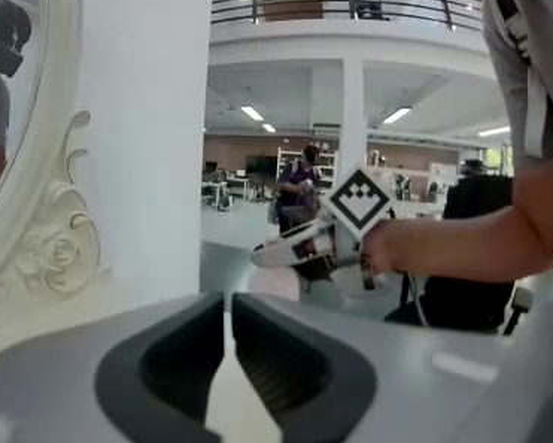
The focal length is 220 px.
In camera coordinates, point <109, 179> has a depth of 0.37 m.
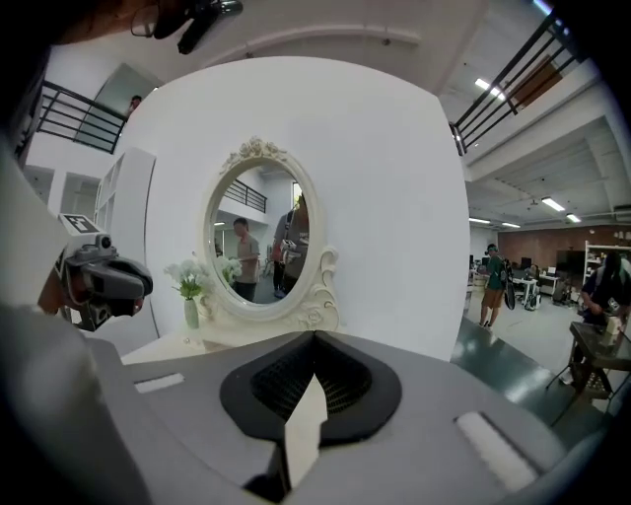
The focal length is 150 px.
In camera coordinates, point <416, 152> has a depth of 0.48 m.
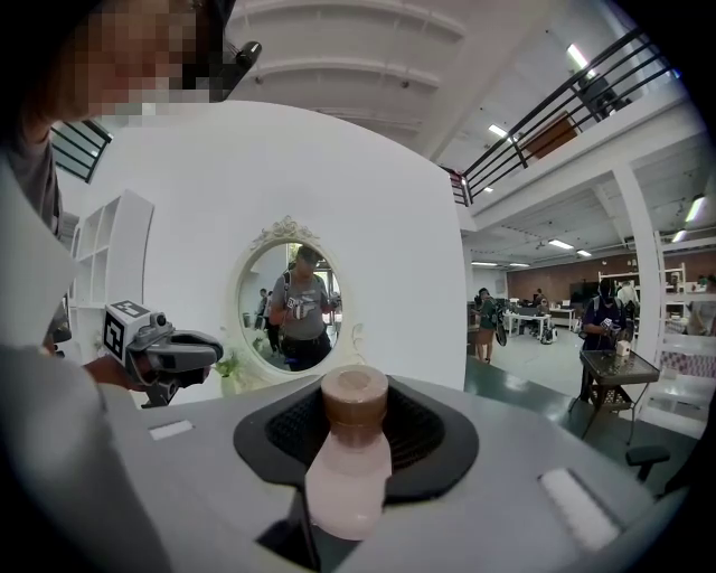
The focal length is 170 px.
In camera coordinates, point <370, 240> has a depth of 0.76 m.
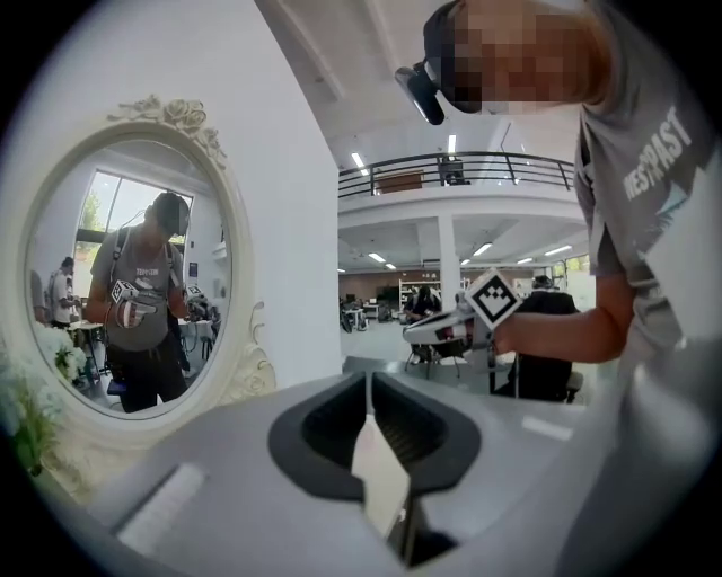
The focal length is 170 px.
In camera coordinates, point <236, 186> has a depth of 0.38 m.
